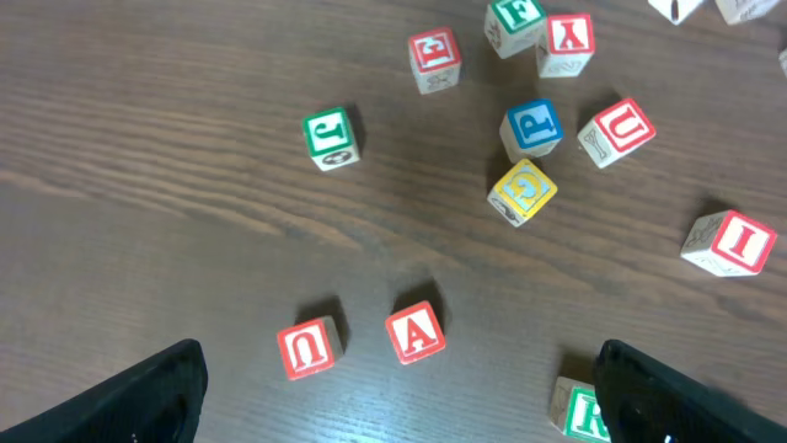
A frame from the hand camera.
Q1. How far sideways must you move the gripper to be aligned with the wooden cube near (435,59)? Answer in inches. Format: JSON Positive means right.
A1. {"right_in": 1.1}

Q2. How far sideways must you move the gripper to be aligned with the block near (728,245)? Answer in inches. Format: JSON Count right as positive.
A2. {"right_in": 7.9}

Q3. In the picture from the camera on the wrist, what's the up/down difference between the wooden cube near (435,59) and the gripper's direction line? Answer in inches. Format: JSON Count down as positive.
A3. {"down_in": -2.0}

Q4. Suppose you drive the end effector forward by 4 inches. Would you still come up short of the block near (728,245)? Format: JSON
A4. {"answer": true}

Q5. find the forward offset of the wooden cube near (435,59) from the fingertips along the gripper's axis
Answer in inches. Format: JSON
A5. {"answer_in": 8.8}

